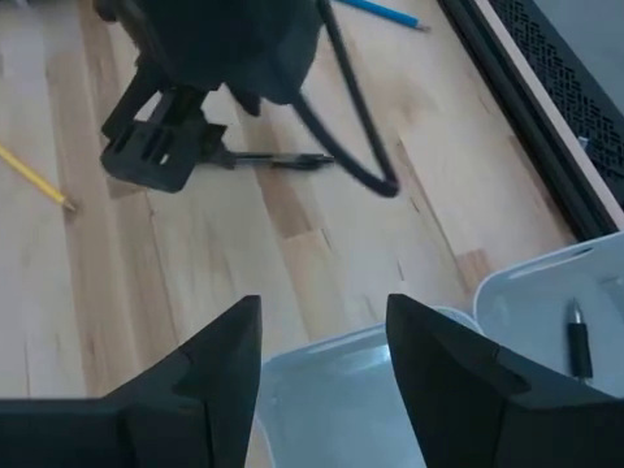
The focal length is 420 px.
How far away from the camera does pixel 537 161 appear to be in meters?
0.367

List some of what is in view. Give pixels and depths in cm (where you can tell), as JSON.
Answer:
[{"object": "black pen", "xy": [577, 341], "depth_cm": 31.1}, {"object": "blue pencil", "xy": [384, 12]}, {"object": "bin", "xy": [347, 389], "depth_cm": 30.9}]

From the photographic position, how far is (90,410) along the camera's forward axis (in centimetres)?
3.4

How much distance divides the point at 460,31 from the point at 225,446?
0.442 m

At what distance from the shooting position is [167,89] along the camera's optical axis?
253 millimetres

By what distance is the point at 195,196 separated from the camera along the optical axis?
1.195 feet

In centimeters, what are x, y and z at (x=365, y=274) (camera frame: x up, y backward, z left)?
(-3.3, -33.9, -4.2)

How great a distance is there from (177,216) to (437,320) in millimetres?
307

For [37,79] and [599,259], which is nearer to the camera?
[599,259]

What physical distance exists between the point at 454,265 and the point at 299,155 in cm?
15.7

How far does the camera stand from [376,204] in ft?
1.179

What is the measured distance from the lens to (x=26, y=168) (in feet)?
1.225

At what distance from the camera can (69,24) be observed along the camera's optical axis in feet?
1.428

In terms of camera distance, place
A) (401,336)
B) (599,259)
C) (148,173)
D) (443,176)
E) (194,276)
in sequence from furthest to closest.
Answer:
(443,176) → (194,276) → (599,259) → (148,173) → (401,336)

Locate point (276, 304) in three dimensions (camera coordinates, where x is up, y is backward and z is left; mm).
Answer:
(-56, -332, 29)

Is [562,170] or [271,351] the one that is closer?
[271,351]

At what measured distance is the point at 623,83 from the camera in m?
1.424
